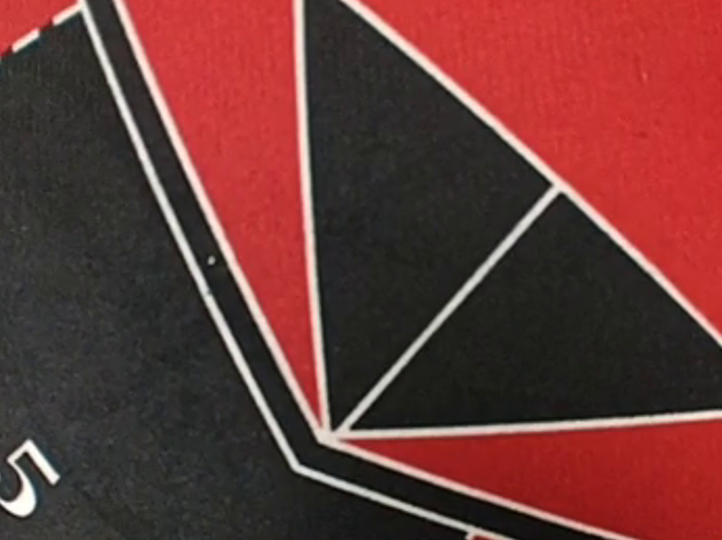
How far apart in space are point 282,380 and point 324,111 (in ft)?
0.109

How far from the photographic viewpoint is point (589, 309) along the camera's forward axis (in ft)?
0.267

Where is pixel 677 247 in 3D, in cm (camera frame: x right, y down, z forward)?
(3.7, -0.3, 7.9)

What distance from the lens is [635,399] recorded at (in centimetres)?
8.1

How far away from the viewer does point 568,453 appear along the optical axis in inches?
3.27

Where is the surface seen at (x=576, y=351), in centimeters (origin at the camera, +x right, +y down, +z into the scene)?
(2.6, 1.0, 8.2)

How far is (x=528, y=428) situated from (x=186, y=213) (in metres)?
0.050

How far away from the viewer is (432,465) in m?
0.086

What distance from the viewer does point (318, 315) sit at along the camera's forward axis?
87 mm

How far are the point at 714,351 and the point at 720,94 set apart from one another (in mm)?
32

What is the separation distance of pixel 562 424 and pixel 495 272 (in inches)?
0.81

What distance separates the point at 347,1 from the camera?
83 millimetres

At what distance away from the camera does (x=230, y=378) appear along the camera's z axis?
3.52 inches

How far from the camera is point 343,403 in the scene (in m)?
0.087

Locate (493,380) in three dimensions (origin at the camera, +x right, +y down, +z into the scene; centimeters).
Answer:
(1.6, 1.3, 8.4)

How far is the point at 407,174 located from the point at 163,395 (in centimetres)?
4.3

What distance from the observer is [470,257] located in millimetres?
83

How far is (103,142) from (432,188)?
0.044 meters
